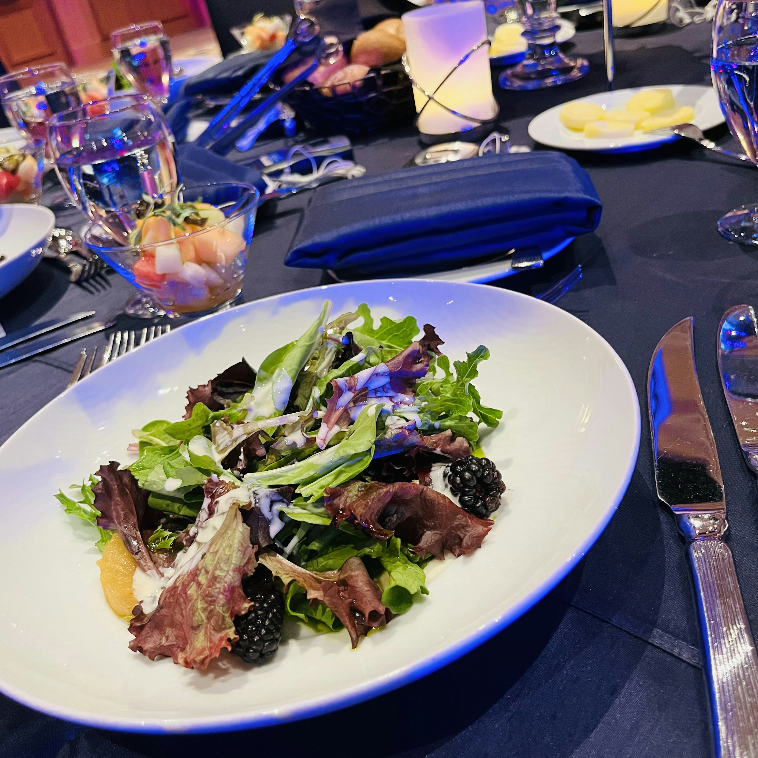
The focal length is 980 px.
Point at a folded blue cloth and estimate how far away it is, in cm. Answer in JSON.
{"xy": [446, 215], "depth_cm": 59.8}
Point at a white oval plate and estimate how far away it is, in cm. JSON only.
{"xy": [618, 101], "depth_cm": 80.4}
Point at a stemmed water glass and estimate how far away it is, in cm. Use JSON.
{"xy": [115, 164], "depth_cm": 69.6}
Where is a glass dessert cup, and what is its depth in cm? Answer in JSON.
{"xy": [184, 255], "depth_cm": 61.1}
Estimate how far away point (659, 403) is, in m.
0.489
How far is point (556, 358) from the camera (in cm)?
49.4
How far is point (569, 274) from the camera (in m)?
0.613
